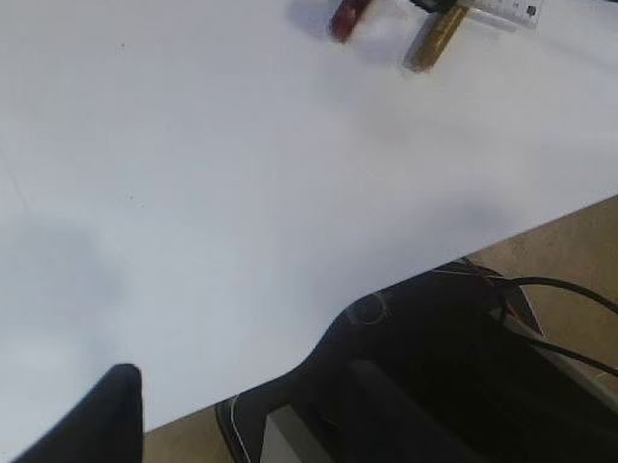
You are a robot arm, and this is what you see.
Q: How far must the fingertips go to be at the red pen at pixel (354, 3)?
A: 29.8 centimetres.
